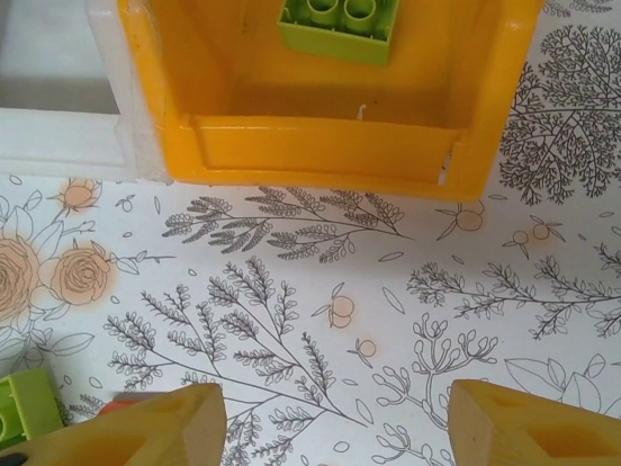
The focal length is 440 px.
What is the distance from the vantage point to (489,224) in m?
0.185

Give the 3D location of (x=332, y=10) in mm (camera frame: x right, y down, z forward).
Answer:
(9, -92, 180)

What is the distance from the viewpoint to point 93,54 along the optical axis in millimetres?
219

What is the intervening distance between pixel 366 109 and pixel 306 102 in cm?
2.7

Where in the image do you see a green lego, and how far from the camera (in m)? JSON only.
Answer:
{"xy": [8, 417], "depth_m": 0.179}

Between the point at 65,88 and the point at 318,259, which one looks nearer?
the point at 318,259

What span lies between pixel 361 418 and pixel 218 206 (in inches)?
4.37

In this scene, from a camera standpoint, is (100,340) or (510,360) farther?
(100,340)

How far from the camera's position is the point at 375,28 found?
187 mm

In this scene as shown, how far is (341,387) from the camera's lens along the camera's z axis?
184mm

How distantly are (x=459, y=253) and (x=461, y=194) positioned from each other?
0.123 ft

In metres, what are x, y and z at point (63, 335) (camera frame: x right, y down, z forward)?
(-0.112, 0.047, 0.202)

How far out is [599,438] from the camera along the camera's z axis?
0.065m

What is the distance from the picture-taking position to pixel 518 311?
0.179 metres

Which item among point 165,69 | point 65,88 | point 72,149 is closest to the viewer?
point 165,69

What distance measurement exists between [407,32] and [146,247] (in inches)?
6.09

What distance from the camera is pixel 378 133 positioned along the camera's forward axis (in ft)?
0.495

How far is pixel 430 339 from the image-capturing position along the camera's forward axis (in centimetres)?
18.2
